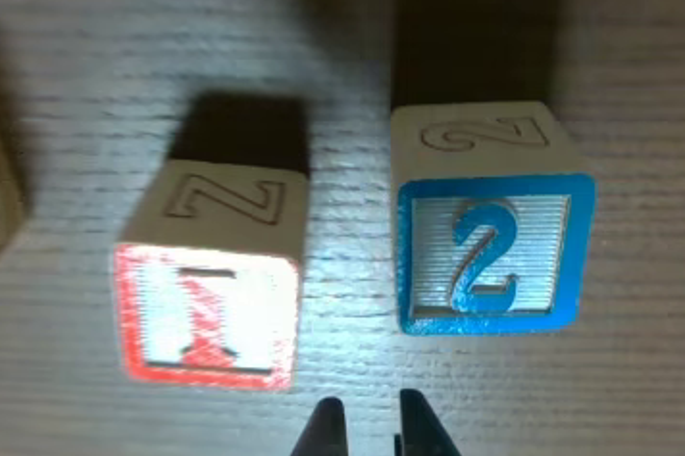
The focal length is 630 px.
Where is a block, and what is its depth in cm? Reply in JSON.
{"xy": [489, 183], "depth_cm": 9.2}
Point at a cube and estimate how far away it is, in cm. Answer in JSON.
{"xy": [208, 258], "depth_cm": 9.8}
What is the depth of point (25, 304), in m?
0.140
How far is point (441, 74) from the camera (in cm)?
11.4
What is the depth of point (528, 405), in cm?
15.6
